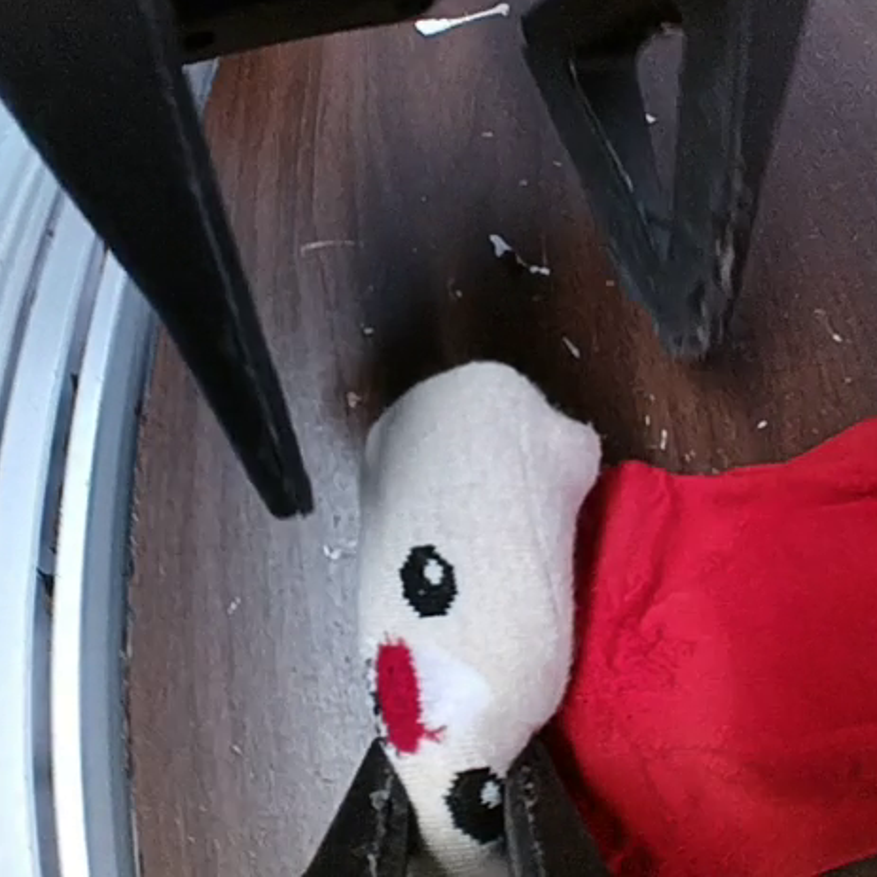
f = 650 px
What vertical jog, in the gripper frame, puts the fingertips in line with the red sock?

0.021m up.

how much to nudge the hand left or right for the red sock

0.049m to the right.

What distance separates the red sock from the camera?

0.075m.

